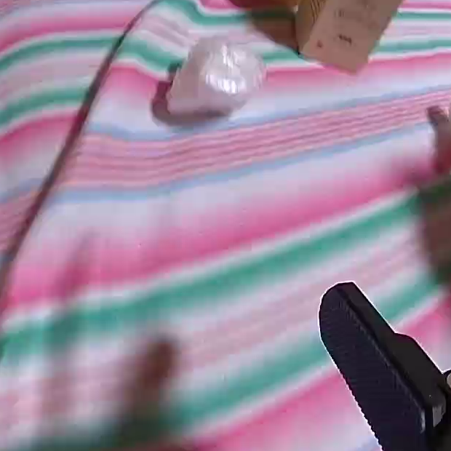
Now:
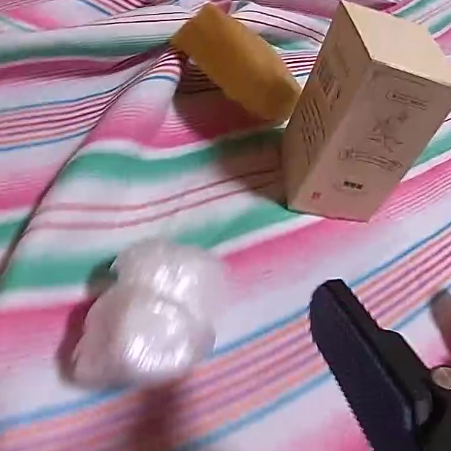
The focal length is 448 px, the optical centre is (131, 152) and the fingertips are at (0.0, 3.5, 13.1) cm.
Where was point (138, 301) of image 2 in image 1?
[213, 55]
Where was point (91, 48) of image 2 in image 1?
out of view
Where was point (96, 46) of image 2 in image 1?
out of view
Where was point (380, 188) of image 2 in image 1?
[363, 43]
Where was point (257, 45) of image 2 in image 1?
out of view
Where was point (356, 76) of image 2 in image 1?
out of view
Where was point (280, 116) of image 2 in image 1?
[294, 1]
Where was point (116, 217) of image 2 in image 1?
[186, 37]
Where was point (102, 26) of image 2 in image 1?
out of view
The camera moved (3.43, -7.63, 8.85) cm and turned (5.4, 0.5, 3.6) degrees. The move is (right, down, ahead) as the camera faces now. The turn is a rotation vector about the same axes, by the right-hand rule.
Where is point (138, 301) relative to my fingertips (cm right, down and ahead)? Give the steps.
In image 1: (213, 55)
Lens distortion: small
Without the rotation = (213, 55) rotated by (-5.4, -0.5, -3.6) degrees = (203, 94)
Shift in y = 94 - 301 = -207 px
Pixels from centre = 94 - 152 = -58 px
Depth = (focal length * move down - pixels from centre * move ahead) / shift = (448 * (-7.63) - (-58) * 8.85) / (-207) = (-3418.24 - (-513.3)) / (-207) = -2904.94 / (-207) = 14.0 cm
Right of the camera ~ 0.2 cm
Down from the camera ~ 4.9 cm
Offset = (right, down, depth) - fingertips = (0.2, 4.9, 14.0) - (0.0, 3.5, 13.1) = (0.2, 1.4, 0.9) cm
Between the fingers? maybe
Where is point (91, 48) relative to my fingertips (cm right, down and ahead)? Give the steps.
In image 1: out of view, so can't triangulate
Depth ~ 25.1 cm
Right of the camera ~ -2.3 cm
Down from the camera ~ -6.0 cm
Offset = (right, down, depth) - fingertips = (-2.3, -6.0, 25.1) - (0.0, 3.5, 13.1) = (-2.3, -9.5, 12.0) cm
Between the fingers? no
